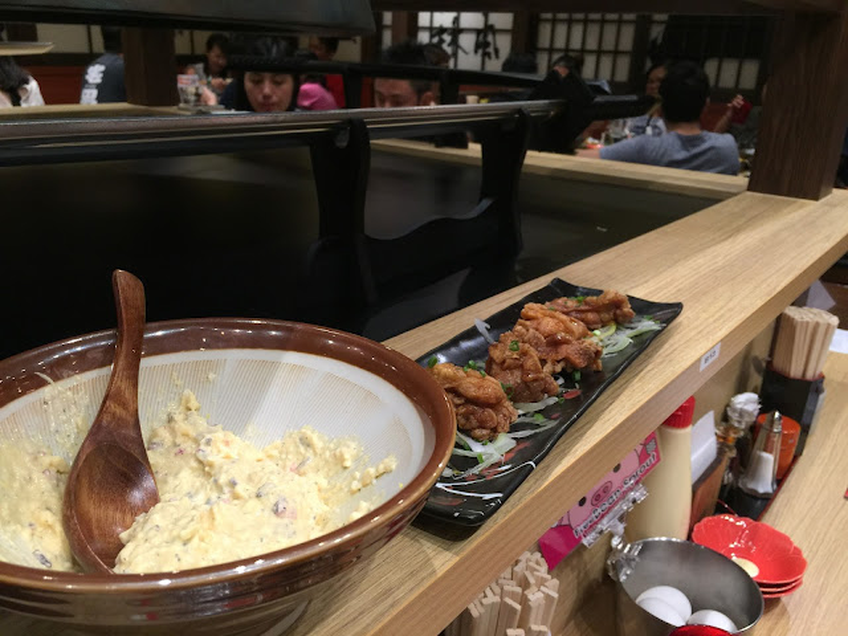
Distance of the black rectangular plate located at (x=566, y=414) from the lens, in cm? Roughly 72.2 cm
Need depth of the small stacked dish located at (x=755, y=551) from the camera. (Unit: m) Roughly 1.105 m
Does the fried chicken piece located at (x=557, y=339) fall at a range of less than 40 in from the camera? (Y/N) Y
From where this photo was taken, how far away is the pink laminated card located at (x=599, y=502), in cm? Roughly 94.9 cm
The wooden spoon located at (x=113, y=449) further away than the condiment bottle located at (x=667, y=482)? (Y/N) N
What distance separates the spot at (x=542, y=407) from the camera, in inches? Roughly 29.0 in
